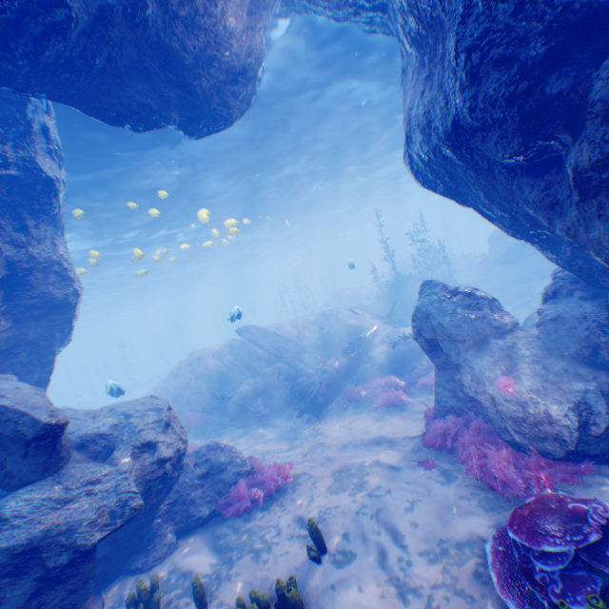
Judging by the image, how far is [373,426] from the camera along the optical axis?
10617mm

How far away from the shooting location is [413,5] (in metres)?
5.39

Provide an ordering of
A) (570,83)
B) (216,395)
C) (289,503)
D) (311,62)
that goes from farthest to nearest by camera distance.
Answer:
(216,395)
(311,62)
(289,503)
(570,83)

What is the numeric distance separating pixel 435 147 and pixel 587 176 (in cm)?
300

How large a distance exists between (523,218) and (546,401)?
373 centimetres

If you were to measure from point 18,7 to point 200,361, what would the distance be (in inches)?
632

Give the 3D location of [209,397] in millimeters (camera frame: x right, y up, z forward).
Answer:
(-5223, -5118, 16797)

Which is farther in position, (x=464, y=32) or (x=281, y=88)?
(x=281, y=88)

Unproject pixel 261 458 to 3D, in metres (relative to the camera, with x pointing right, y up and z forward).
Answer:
(-1.53, -5.43, 10.75)

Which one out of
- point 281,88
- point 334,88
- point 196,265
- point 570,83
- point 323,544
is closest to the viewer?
point 570,83

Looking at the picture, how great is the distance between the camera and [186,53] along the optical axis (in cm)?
634

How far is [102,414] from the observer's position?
7.11m

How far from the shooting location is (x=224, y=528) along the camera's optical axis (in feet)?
23.2

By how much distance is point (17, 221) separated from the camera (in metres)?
7.64

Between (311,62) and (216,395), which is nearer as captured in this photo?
(311,62)

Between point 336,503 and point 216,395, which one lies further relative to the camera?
point 216,395

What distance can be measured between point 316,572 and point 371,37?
16343 mm

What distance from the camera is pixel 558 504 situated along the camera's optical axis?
12.9 ft

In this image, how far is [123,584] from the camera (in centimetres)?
611

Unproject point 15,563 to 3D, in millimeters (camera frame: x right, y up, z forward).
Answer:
(-4161, -3736, 4387)

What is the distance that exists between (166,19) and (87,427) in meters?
8.39

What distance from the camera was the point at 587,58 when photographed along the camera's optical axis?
392 centimetres

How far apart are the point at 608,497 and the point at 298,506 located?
5585 mm
